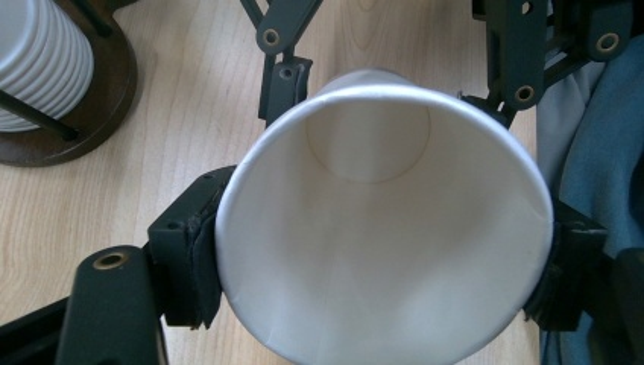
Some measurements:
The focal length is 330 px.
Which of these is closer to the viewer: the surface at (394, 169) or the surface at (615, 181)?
surface at (394, 169)
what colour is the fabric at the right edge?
It's blue, with some grey next to it.
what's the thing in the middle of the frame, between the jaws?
a white paper cup
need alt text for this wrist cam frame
Looking down into an empty cup held by black gripper jaws above a wooden table.
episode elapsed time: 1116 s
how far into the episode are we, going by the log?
1116 s
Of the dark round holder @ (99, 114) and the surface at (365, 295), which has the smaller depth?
surface at (365, 295)
